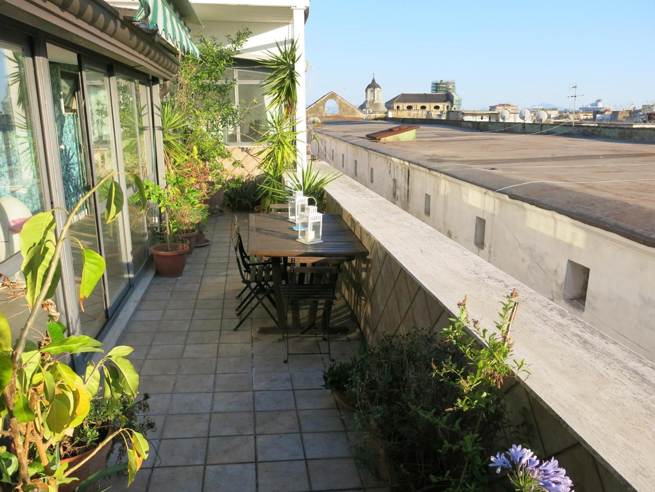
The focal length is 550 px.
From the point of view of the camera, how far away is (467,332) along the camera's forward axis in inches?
92.4

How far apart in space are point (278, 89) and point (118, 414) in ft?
22.2

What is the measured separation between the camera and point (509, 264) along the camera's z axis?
8.85 metres

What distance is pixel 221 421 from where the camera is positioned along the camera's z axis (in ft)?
11.0

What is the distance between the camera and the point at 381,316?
404 cm

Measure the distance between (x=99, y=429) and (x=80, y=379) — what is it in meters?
1.09

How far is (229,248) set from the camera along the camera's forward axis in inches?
296

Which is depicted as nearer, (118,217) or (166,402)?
(166,402)

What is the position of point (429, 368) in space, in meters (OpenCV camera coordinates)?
(0.47, 0.56, 2.54)

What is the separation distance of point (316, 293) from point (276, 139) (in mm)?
4597

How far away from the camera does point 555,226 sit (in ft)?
24.6

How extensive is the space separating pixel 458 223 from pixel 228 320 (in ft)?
21.8

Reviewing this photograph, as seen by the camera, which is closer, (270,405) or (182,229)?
(270,405)

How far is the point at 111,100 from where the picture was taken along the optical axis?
4926 mm

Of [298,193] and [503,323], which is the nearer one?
[503,323]

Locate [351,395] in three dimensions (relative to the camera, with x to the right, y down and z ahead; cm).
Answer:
(13, 81, 302)

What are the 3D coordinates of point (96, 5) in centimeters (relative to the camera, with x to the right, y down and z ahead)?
(-125, -130, 299)

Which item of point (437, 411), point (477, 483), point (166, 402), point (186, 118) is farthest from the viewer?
point (186, 118)

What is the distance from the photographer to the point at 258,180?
419 inches

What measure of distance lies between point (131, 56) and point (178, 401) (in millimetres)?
2625

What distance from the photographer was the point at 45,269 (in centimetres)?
161

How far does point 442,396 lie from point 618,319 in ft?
15.9

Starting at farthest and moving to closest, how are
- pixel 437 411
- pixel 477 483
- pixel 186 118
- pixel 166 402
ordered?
pixel 186 118
pixel 166 402
pixel 437 411
pixel 477 483
